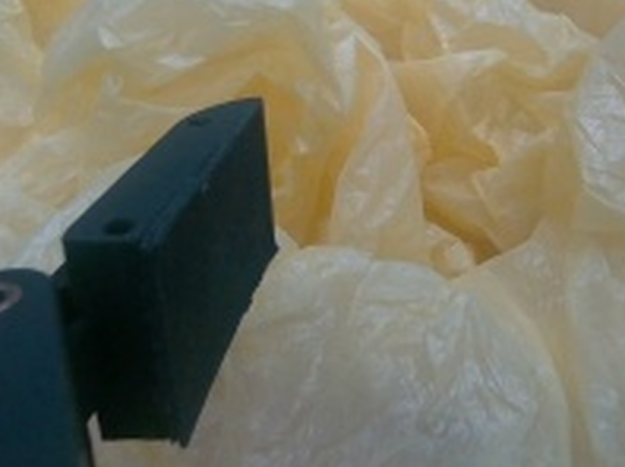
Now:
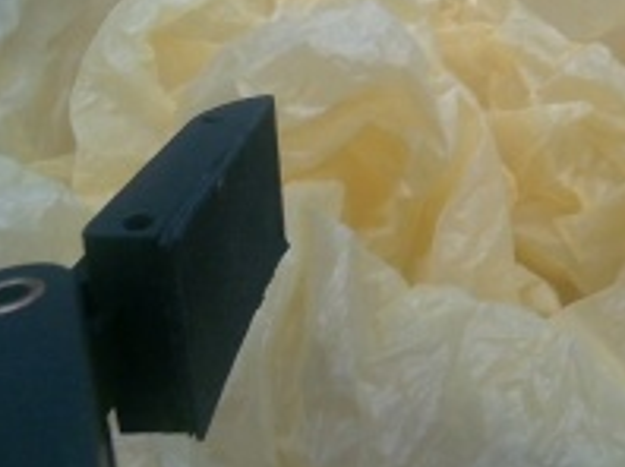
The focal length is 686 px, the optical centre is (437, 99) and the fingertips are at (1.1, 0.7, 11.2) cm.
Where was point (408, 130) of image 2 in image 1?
[301, 82]
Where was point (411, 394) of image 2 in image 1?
[289, 363]
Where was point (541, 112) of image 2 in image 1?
[451, 60]
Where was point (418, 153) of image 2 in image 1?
[313, 106]
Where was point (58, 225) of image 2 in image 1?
out of view
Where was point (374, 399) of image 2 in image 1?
[246, 369]
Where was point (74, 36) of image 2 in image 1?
out of view
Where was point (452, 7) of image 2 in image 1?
out of view
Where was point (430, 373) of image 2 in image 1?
[313, 340]
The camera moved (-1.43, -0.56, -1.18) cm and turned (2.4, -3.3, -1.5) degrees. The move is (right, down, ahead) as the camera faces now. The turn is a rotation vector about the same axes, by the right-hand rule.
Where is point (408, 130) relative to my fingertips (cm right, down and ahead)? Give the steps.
In image 1: (301, 82)
Lens distortion: small
Without the rotation = (301, 82) rotated by (-2.4, 3.3, 1.5) degrees = (342, 108)
Parallax in x = 342 - 408 = -66 px
Pixels from centre = 342 - 437 = -95 px
Depth = (focal length · move right - pixels from centre · move ahead) / parallax = (686 · (-1.43) - (-95) · (-1.18)) / (-66) = (-980.98 - 112.1) / (-66) = -1093.08 / (-66) = 16.6 cm
Right of the camera = (x - centre x) · depth / focal length = (408 - 437) · 16.6 / 686 = -0.7 cm
Down from the camera = (y - centre y) · depth / focal length = (130 - 99) · 16.6 / 686 = 0.8 cm
Offset = (right, down, depth) - fingertips = (-0.7, 0.8, 16.6) - (1.1, 0.7, 11.2) = (-1.8, 0.1, 5.4) cm
Between the fingers? no
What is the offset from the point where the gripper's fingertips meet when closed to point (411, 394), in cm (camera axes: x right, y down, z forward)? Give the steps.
In image 1: (289, 363)
Lens distortion: small
Without the rotation = (289, 363) rotated by (-2.4, 3.3, 1.5) degrees = (320, 390)
Parallax in x = 320 - 411 = -91 px
Pixels from centre = 320 - 437 = -117 px
Depth = (focal length · move right - pixels from centre · move ahead) / parallax = (686 · (-1.43) - (-117) · (-1.18)) / (-91) = (-980.98 - 138.06) / (-91) = -1119.04 / (-91) = 12.3 cm
Right of the camera = (x - centre x) · depth / focal length = (411 - 437) · 12.3 / 686 = -0.5 cm
Down from the camera = (y - centre y) · depth / focal length = (394 - 99) · 12.3 / 686 = 5.3 cm
Offset = (right, down, depth) - fingertips = (-0.5, 5.3, 12.3) - (1.1, 0.7, 11.2) = (-1.6, 4.6, 1.1) cm
Between the fingers? no
